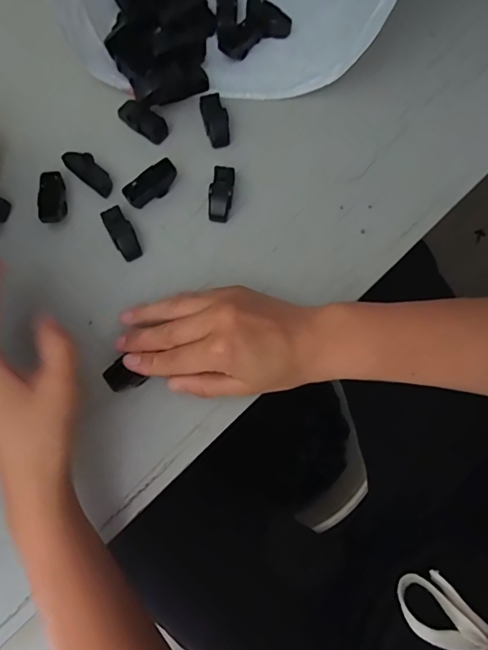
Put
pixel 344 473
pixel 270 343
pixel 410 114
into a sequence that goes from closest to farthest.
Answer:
pixel 270 343 → pixel 410 114 → pixel 344 473

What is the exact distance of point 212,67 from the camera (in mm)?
434

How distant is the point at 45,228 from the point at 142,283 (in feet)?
0.31

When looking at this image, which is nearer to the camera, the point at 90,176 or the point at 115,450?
the point at 115,450

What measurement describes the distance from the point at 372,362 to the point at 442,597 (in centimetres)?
19.2

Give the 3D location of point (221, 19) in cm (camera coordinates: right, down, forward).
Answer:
(-2.2, -26.8, 43.4)

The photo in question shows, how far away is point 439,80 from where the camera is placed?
17.17 inches

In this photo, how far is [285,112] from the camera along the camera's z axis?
41.3 centimetres

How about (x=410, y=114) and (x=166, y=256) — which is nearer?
(x=166, y=256)

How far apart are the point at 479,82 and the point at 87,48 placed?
33.9 cm

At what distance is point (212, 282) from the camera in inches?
14.91

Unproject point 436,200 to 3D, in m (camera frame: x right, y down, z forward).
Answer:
(0.157, -0.101, 0.405)

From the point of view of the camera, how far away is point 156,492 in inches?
13.03

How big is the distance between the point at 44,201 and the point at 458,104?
14.24 inches

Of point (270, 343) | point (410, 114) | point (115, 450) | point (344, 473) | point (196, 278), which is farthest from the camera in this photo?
point (344, 473)

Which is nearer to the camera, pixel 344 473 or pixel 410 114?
pixel 410 114

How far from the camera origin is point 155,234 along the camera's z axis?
0.39m

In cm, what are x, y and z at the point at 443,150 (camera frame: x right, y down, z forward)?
(16.6, -14.5, 41.7)

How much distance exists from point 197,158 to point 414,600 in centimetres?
39.7

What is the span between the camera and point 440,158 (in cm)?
41.3

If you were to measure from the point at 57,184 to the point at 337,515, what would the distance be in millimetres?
434

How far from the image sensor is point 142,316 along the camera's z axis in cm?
33.8

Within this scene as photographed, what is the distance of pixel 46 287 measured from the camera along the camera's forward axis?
369 millimetres
